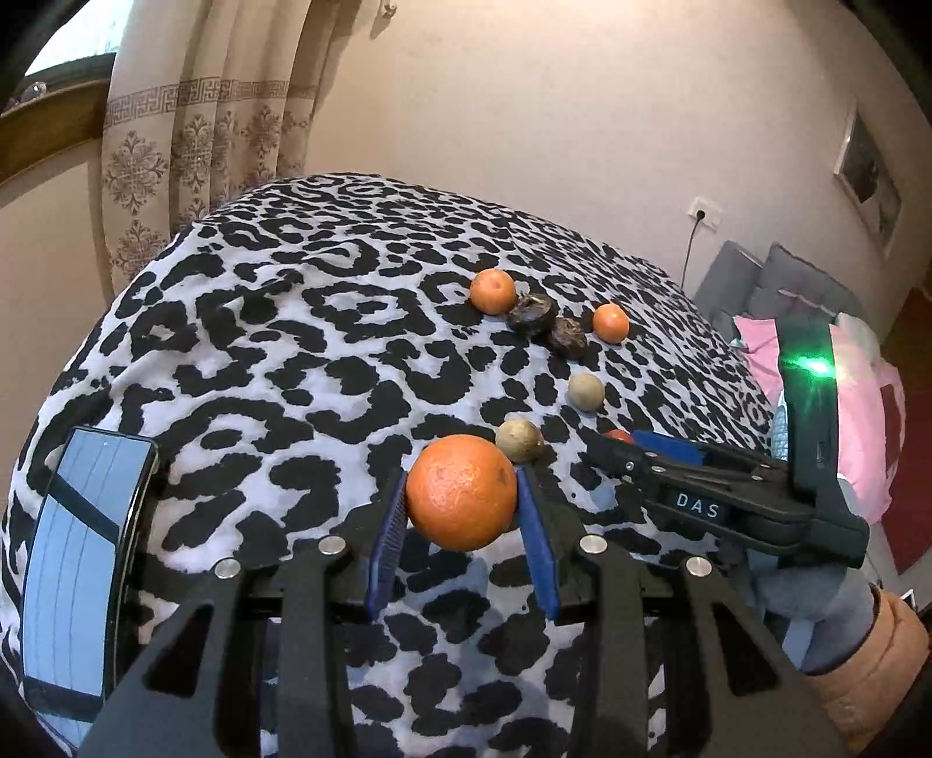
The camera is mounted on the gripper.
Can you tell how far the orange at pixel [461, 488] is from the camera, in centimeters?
10.2 centimeters
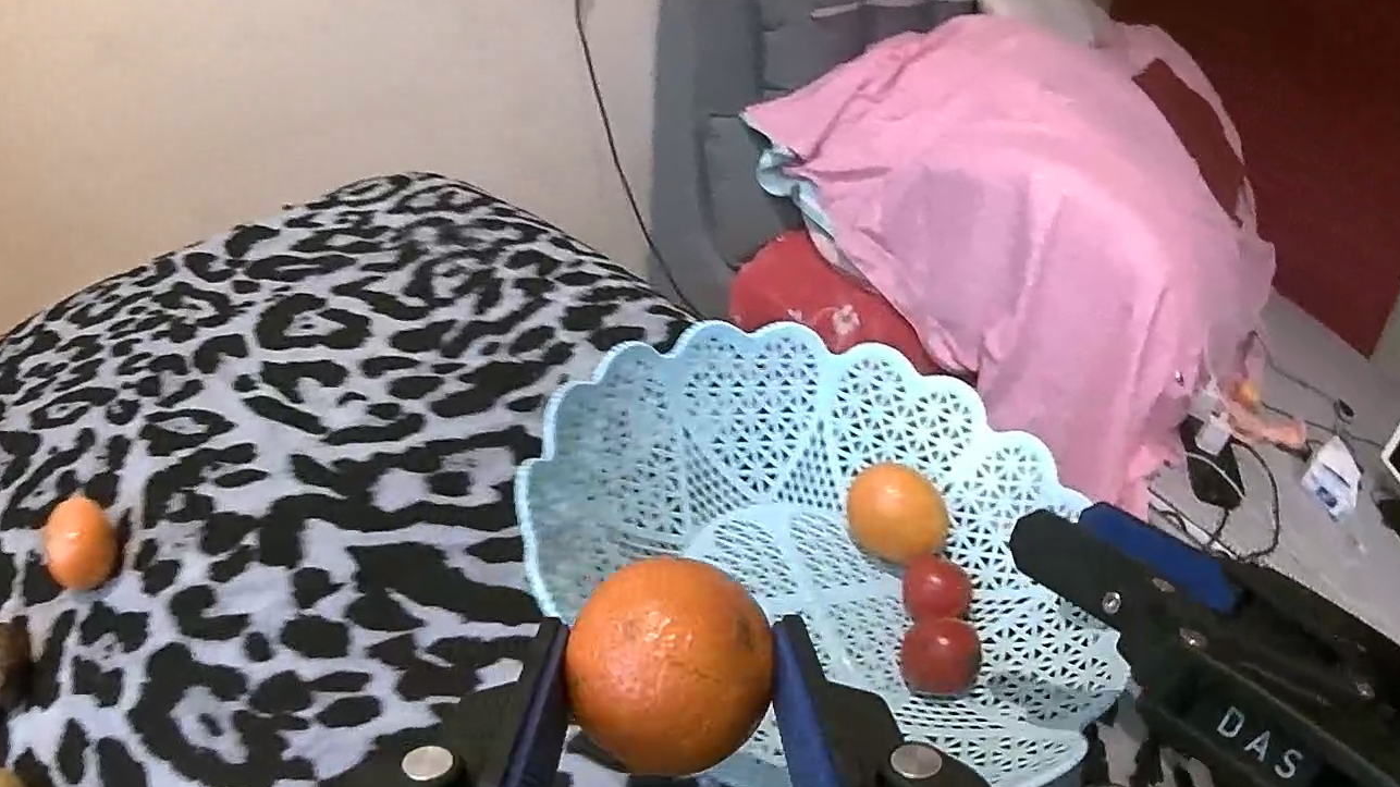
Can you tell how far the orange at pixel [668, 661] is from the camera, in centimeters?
10.2 centimeters
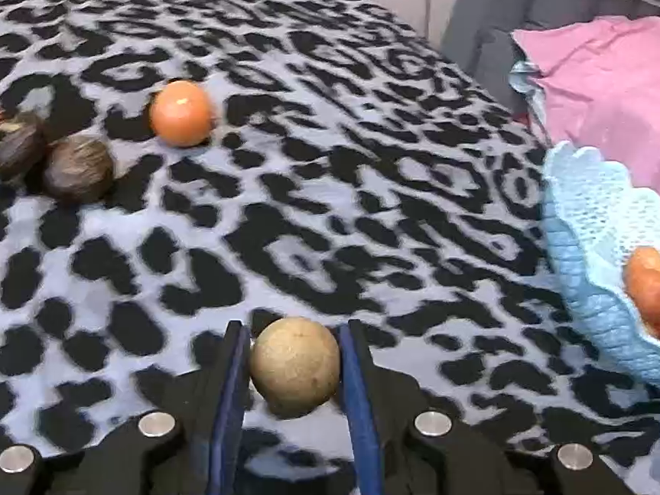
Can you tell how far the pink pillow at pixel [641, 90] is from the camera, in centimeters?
96.1 centimeters
